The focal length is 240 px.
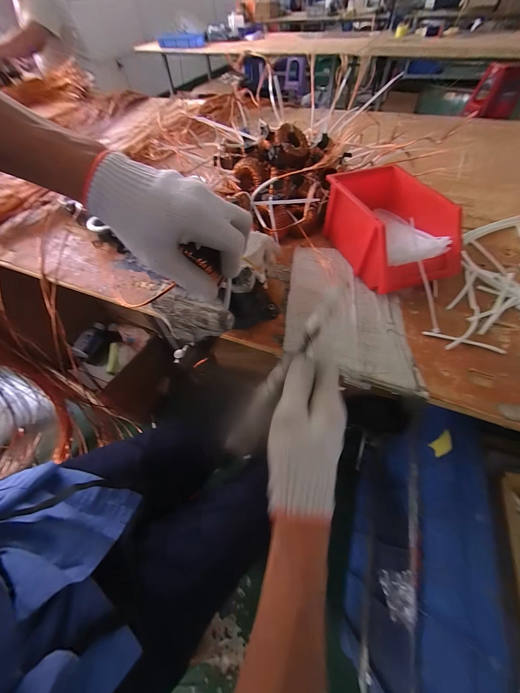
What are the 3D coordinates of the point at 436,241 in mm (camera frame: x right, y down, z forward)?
(294, -175, 406)

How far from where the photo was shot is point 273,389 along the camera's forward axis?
10.49 inches

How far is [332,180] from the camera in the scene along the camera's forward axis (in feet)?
1.505

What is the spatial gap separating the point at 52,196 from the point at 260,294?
0.602 meters

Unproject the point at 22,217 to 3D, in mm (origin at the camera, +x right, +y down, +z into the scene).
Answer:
(-590, -321, 609)

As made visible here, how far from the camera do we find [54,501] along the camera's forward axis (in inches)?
13.59

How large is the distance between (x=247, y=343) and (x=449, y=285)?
0.379 metres

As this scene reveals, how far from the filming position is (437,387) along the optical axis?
1.129 ft

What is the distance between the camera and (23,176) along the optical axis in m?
0.204

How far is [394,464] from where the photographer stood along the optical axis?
66.0 centimetres

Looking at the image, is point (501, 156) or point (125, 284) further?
point (501, 156)

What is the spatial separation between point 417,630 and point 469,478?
0.830ft

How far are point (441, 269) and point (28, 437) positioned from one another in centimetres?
154.1

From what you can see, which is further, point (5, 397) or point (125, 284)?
point (5, 397)

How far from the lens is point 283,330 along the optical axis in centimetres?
41.7

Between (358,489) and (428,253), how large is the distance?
845 mm

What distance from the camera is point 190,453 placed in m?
0.497

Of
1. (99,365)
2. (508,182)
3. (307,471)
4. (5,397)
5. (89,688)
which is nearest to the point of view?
(307,471)

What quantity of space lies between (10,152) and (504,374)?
593 millimetres

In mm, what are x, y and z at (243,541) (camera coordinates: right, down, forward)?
(-27, 322, 403)

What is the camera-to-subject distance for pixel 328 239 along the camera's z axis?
0.535m

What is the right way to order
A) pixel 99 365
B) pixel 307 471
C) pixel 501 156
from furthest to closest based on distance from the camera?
pixel 99 365
pixel 501 156
pixel 307 471

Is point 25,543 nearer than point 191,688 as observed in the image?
Yes
